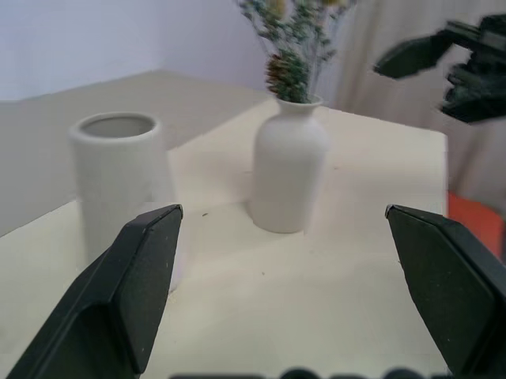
> Does the white vase located at (292,144) measure less than 1.1 inches from side to side?
nope
> Depth estimate for the white vase located at (292,144), please. Measure in inches. Number only.
11.4
